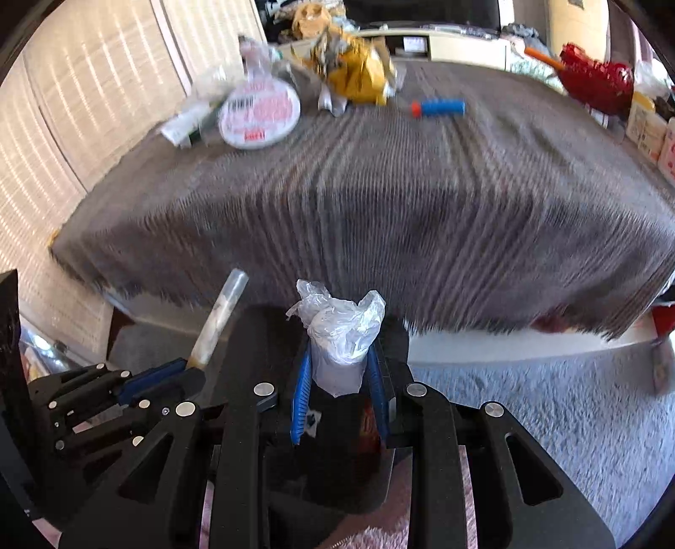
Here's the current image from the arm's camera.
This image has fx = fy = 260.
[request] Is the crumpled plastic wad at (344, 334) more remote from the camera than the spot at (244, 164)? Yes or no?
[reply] no
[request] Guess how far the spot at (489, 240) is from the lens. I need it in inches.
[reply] 5.4 in
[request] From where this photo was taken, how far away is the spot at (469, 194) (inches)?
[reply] 4.6 in
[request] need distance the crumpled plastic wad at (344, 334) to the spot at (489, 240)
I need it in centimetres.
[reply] 10.7 cm
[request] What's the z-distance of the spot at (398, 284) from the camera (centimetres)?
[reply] 19.0 cm
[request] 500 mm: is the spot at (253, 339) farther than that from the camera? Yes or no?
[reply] no
